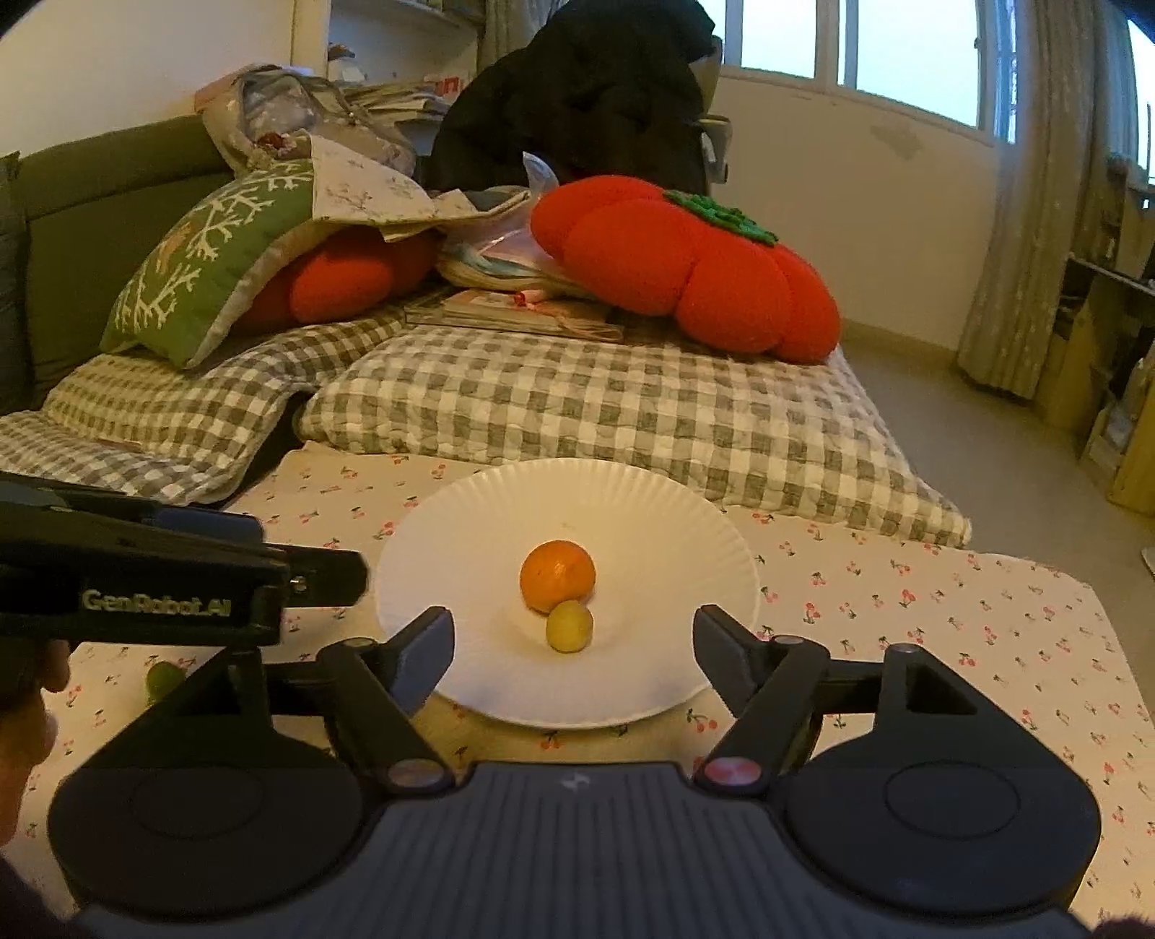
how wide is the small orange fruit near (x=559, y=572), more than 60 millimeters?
No
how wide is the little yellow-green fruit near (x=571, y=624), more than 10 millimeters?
Yes
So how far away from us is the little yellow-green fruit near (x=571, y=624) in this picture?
~273 millimeters
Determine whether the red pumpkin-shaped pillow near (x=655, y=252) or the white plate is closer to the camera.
The white plate
